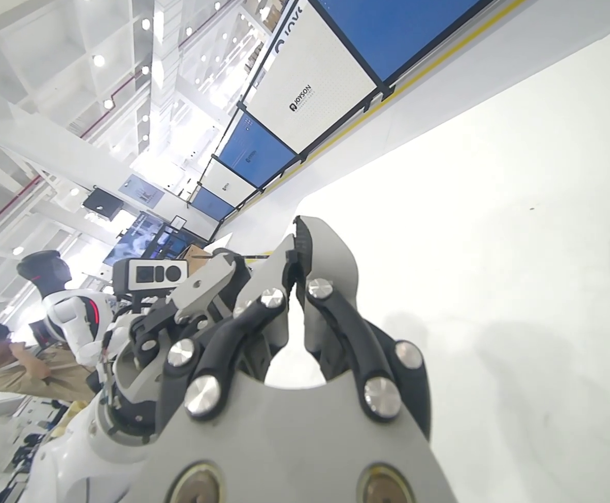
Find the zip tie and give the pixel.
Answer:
(252, 256)

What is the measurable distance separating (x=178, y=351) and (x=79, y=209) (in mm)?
5595

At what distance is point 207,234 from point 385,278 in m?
4.694

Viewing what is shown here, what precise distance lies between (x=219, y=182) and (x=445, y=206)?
399.4 centimetres

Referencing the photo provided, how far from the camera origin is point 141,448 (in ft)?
0.690

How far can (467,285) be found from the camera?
9.36 inches

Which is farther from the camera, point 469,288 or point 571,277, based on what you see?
point 469,288

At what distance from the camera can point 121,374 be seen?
0.604ft

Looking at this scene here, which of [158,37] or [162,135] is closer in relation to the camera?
[158,37]

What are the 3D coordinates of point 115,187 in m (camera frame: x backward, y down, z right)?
(-3.629, -1.020, -2.933)

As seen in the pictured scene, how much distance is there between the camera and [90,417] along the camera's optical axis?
8.42 inches

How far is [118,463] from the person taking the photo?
0.212 meters

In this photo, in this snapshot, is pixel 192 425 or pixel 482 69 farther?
pixel 482 69

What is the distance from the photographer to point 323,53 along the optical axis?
63.95 inches

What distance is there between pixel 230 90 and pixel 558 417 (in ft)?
20.625

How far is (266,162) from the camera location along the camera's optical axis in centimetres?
299.1

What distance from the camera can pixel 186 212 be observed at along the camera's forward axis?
4339 mm

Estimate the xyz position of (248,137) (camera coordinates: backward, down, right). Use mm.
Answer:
(-2719, -1407, -683)
